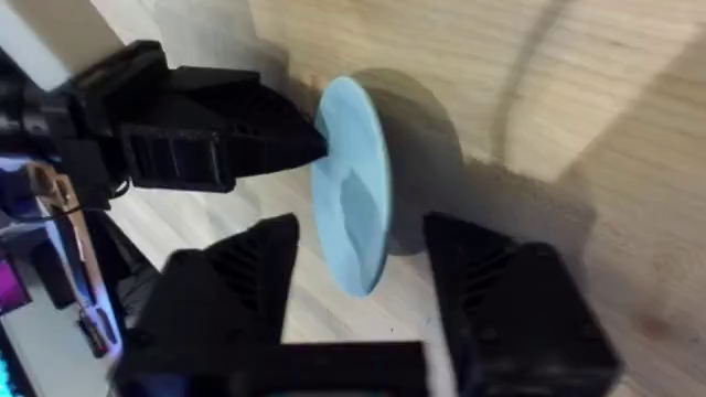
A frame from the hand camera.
Question: Is the point at x=96, y=319 nearer to the point the photo was taken from than the point at x=623, y=39?
Answer: no

Question: Please estimate how far the point at x=230, y=121 lies from the point at x=447, y=180. Report lengths in metres.
Answer: about 0.115 m

Question: How far off is the point at x=599, y=309 from whoever took this picture in metres?
Answer: about 0.174 m

Question: How distant is the point at x=328, y=340 from the point at x=623, y=39 in metres?
Answer: about 0.298 m

Question: Is the point at x=328, y=340 nearer the camera than the point at x=586, y=165, or is it the reverse?
Answer: the point at x=586, y=165

Question: Next, the distance between the point at x=599, y=309 and the point at x=96, y=319. Report lengths in metres.
Answer: about 1.933 m

